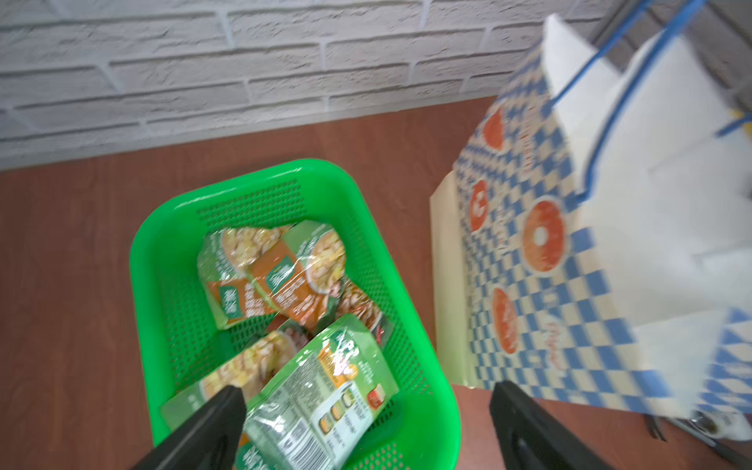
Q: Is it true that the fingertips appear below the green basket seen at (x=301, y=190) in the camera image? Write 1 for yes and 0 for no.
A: 1
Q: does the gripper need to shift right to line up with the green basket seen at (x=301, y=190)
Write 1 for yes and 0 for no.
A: 0
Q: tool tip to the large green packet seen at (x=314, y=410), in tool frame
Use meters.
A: left by 0.061, down by 0.193, forward by 0.113
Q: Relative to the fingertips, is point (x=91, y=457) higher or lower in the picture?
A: lower
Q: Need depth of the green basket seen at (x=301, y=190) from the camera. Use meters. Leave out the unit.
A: 0.370
